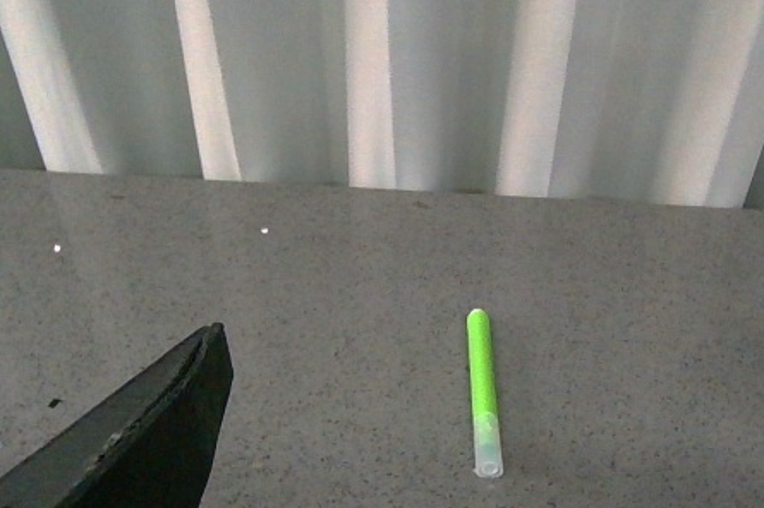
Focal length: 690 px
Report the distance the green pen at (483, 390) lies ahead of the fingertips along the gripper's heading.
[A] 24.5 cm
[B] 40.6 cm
[A]
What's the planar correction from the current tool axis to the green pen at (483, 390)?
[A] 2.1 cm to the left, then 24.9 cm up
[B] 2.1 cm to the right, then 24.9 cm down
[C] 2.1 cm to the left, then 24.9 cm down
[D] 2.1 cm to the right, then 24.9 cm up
[B]
